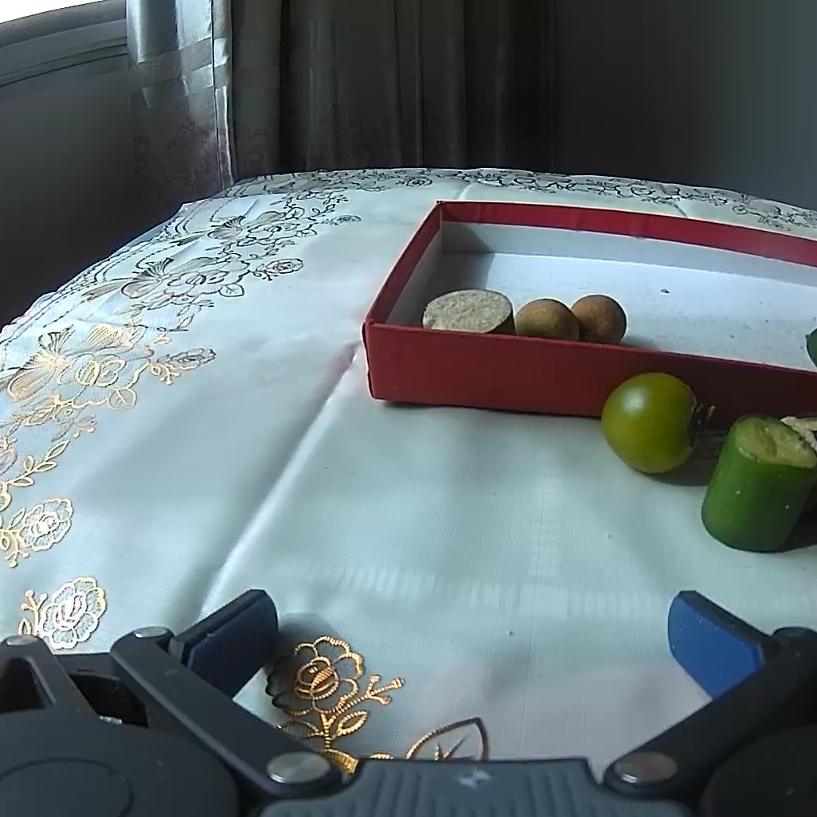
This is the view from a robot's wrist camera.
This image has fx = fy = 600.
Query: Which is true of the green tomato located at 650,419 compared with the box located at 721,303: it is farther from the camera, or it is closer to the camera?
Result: closer
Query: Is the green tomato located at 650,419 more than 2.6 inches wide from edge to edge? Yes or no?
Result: No.
